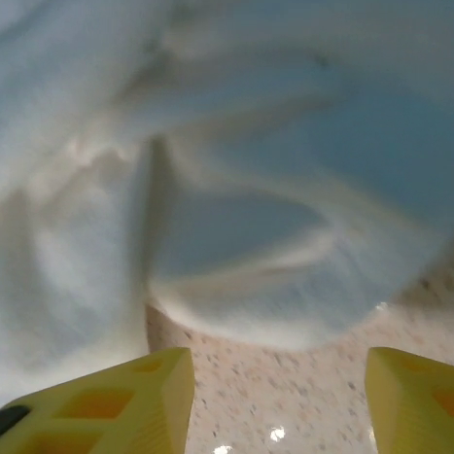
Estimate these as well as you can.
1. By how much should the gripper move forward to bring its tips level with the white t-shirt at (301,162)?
23 millimetres.
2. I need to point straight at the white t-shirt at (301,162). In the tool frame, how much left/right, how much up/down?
Right 5 millimetres, then up 44 millimetres.
